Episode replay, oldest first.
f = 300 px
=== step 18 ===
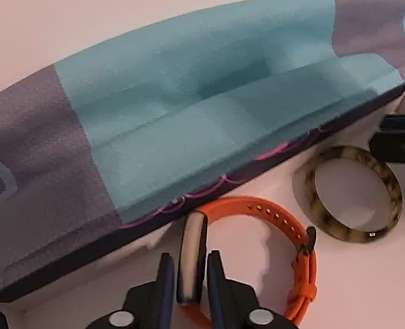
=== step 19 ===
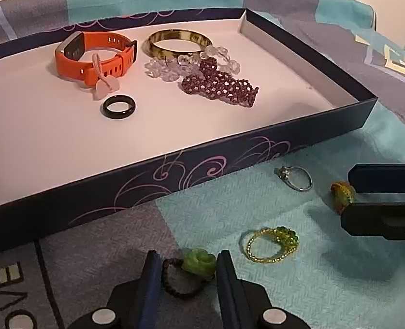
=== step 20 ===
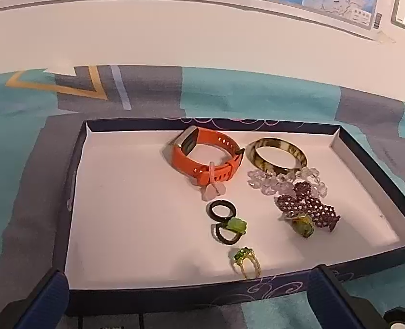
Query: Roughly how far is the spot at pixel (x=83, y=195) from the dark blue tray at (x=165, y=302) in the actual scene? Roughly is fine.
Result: Around 12 cm
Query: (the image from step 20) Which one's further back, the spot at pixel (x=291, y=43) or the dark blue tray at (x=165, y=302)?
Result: The spot at pixel (x=291, y=43)
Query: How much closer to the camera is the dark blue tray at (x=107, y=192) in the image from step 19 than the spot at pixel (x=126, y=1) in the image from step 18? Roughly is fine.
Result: 5 cm
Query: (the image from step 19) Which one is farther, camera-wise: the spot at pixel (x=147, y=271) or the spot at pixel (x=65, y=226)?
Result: The spot at pixel (x=65, y=226)
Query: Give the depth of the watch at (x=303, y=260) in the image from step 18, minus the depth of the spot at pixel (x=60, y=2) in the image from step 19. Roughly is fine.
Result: -17 cm
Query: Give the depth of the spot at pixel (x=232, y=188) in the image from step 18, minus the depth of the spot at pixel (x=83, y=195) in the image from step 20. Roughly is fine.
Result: -9 cm
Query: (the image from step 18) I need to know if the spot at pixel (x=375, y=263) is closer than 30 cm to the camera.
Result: Yes
